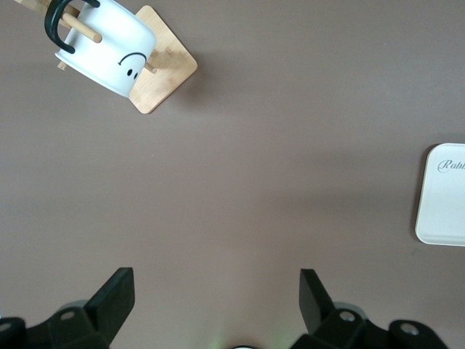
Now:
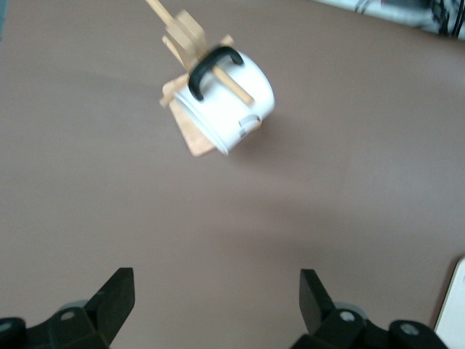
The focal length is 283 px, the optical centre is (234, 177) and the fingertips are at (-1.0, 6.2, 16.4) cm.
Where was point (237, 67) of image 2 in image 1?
[95, 10]
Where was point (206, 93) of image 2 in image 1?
[75, 44]
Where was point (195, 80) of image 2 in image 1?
[52, 34]
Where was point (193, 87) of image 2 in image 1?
[55, 42]
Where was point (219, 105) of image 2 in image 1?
[90, 52]
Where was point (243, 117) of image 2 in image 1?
[121, 58]
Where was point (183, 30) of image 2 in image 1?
out of view
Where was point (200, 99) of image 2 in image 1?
[72, 52]
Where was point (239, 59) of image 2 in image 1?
[94, 2]
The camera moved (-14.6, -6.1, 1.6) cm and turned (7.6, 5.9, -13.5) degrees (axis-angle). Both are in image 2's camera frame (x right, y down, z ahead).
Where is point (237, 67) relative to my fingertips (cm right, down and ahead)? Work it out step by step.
Same point in image 1: (95, 10)
Lens distortion: small
Without the rotation = (95, 10) rotated by (-7.6, -5.9, 13.5) degrees = (108, 21)
Parallax in x = 108 - 237 = -129 px
Pixels from centre = 108 - 234 = -126 px
Depth = (focal length * move right - pixels from centre * move ahead) / parallax = (283 * (-14.6) - (-126) * 1.6) / (-129) = (-4131.8 - (-201.6)) / (-129) = -3930.2 / (-129) = 30.5 cm
Right of the camera = (x - centre x) * depth / focal length = (237 - 234) * 30.5 / 283 = 0.3 cm
Down from the camera = (y - centre y) * depth / focal length = (67 - 177) * 30.5 / 283 = -11.9 cm
From the fingertips = (right, down, depth) - fingertips = (0.3, -11.9, 30.5) - (-1.0, 6.2, 16.4) = (1.3, -18.1, 14.1) cm
Would the fingertips close on that exact spot? no
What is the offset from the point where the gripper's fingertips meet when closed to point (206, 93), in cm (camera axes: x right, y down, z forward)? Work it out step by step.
Same point in image 1: (75, 44)
Lens distortion: small
Without the rotation = (75, 44) rotated by (-7.6, -5.9, 13.5) degrees = (78, 45)
Parallax in x = 78 - 206 = -128 px
Pixels from centre = 78 - 234 = -156 px
Depth = (focal length * move right - pixels from centre * move ahead) / parallax = (283 * (-14.6) - (-156) * 1.6) / (-128) = (-4131.8 - (-249.6)) / (-128) = -3882.2 / (-128) = 30.3 cm
Right of the camera = (x - centre x) * depth / focal length = (206 - 234) * 30.3 / 283 = -3.0 cm
Down from the camera = (y - centre y) * depth / focal length = (93 - 177) * 30.3 / 283 = -9.0 cm
From the fingertips = (right, down, depth) - fingertips = (-3.0, -9.0, 30.3) - (-1.0, 6.2, 16.4) = (-2.0, -15.2, 13.9) cm
Would the fingertips close on that exact spot? no
